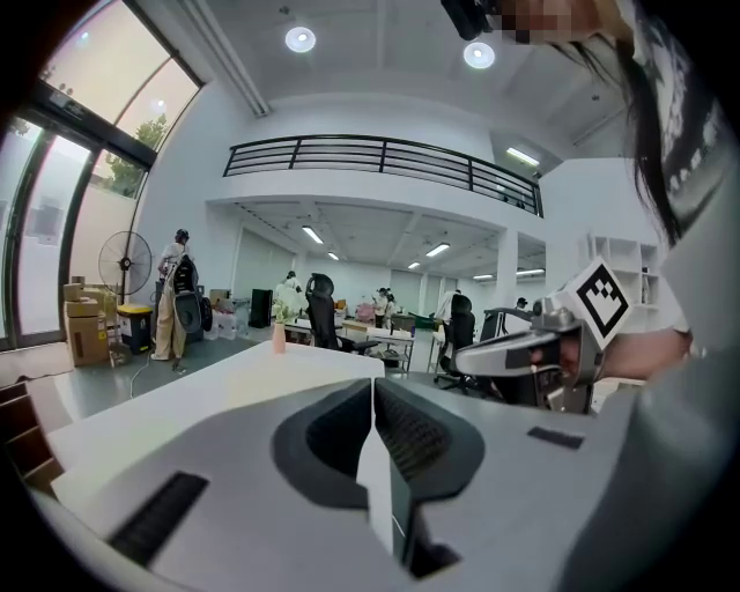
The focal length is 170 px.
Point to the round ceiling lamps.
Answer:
[301,38]

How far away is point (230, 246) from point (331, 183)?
9.212ft

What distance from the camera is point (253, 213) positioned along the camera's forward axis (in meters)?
3.59

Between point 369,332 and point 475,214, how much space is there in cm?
238.8

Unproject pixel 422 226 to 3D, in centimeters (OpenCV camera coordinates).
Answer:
(109.5, -140.6, 342.7)

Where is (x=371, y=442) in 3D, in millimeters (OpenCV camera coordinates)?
(3, 320, 304)

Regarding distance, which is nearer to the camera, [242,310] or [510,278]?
[510,278]

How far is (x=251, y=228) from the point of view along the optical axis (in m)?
3.78

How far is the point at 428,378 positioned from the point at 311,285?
6.828 feet

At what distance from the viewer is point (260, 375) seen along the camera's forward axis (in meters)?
0.49

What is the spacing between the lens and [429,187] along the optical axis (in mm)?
2238

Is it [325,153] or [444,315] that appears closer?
[444,315]

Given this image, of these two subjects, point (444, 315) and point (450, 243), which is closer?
point (444, 315)

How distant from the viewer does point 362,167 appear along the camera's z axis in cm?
243.9

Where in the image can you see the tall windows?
[46, 220]

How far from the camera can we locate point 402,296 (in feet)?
18.43

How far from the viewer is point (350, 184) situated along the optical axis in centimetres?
226.2

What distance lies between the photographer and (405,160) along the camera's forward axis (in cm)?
241.2

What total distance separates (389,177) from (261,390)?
274.4 cm
